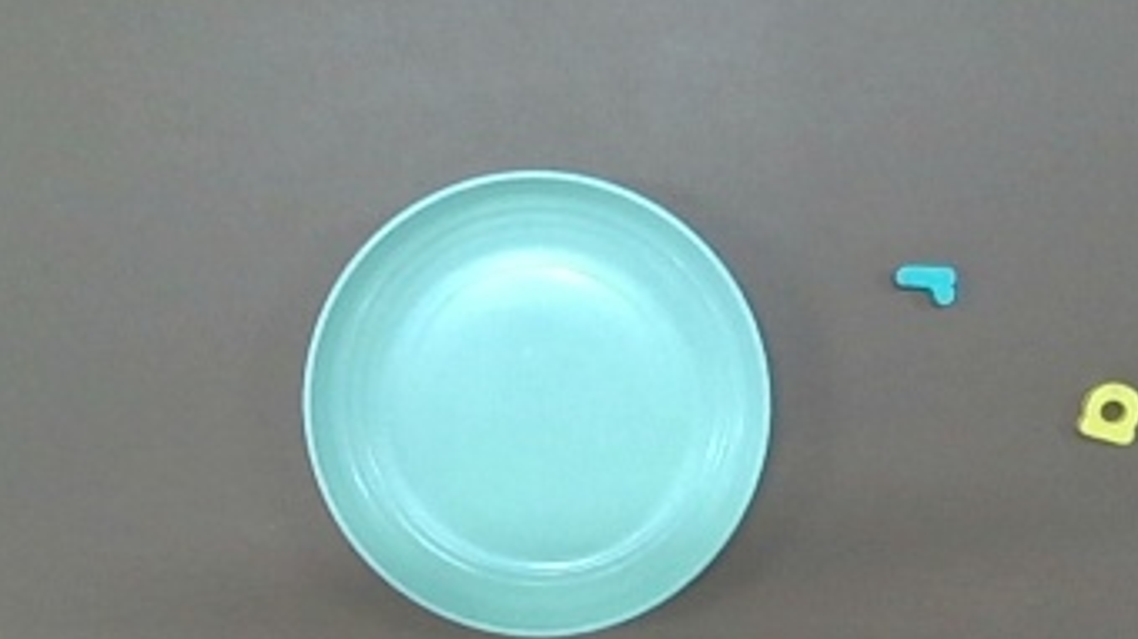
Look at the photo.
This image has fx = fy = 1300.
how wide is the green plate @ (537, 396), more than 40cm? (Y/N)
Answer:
N
